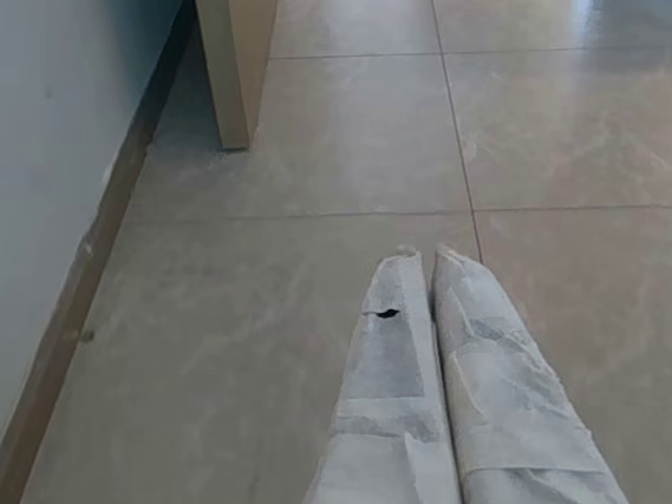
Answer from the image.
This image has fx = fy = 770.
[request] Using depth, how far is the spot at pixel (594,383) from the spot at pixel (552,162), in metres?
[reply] approx. 0.524m
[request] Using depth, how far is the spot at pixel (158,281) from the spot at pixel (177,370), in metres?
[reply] approx. 0.190m
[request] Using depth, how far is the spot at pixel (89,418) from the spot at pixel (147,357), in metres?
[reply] approx. 0.117m
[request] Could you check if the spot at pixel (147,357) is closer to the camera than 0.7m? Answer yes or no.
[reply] no
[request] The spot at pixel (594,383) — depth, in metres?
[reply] approx. 0.972m
